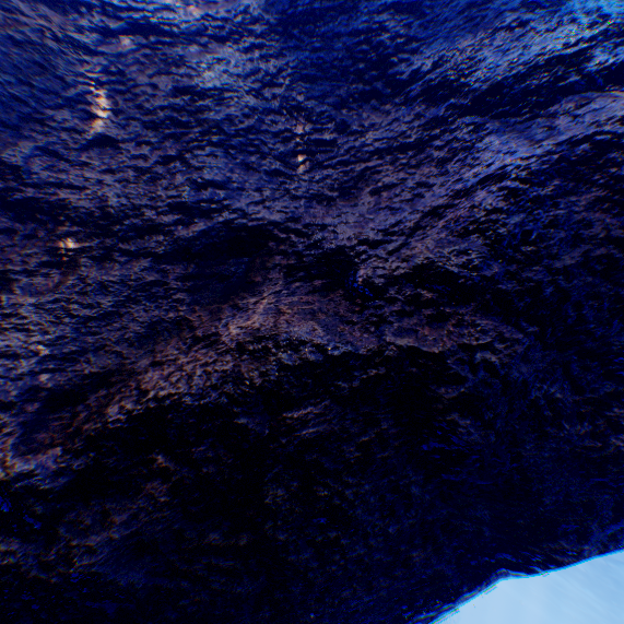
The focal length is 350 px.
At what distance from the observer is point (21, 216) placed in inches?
82.9

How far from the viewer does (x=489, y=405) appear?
5.45 feet

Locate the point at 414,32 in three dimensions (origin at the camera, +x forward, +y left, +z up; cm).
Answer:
(244, -74, 202)

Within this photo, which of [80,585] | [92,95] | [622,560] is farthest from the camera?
[622,560]

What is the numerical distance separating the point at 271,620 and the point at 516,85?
324cm

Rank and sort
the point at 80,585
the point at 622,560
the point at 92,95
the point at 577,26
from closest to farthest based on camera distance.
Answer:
the point at 80,585 < the point at 577,26 < the point at 92,95 < the point at 622,560

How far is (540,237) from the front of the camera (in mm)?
1627

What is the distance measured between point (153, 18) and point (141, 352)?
2.63 meters

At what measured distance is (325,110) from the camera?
2527mm

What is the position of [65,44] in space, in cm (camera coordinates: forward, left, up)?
(241, 172, 187)

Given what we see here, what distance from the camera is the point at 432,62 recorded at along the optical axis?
7.67ft

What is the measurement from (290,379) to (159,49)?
2.67m

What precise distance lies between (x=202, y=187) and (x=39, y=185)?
962mm

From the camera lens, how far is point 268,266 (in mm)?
2137

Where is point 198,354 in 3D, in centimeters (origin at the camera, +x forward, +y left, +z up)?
(188, 60, -22)

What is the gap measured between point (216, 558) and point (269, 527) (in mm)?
299

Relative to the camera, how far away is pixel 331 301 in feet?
6.52

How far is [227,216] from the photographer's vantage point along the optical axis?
2.22 m

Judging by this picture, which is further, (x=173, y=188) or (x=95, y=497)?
(x=173, y=188)

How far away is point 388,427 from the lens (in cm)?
176

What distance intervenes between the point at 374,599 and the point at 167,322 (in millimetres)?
1856

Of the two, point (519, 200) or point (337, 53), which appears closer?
point (519, 200)
